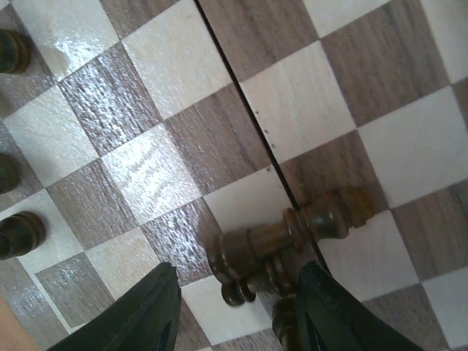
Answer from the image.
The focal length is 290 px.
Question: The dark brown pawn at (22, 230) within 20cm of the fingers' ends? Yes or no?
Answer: yes

